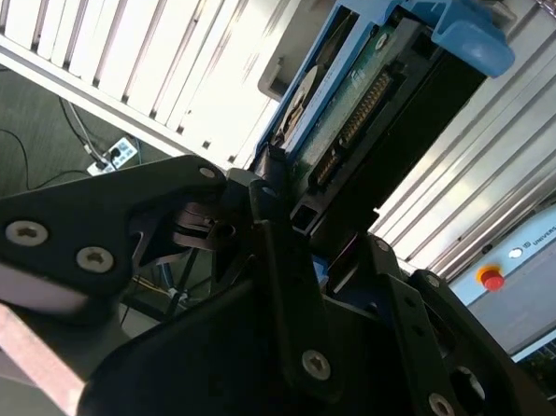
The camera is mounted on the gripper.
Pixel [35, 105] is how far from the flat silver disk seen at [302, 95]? About 154.4 cm.
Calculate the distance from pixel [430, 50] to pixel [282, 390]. About 9.3 cm.
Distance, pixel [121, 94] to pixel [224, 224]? About 44.4 cm.
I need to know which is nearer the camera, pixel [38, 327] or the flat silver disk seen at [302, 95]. Pixel [38, 327].
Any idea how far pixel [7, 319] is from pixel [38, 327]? About 0.6 cm.
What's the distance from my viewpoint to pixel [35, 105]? About 139.0 cm.
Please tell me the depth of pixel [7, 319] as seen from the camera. About 6.4 cm.
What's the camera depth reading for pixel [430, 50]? About 10.0 cm.
